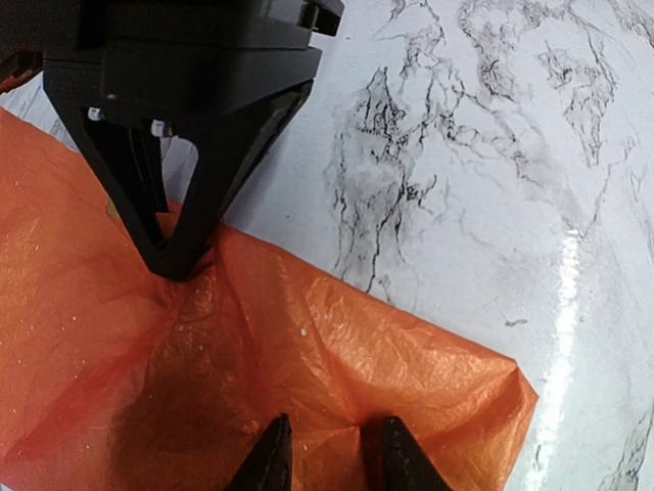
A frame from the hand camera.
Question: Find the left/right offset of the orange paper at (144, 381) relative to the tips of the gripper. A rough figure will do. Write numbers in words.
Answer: left: three inches

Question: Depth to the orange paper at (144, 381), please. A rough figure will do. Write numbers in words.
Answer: four inches

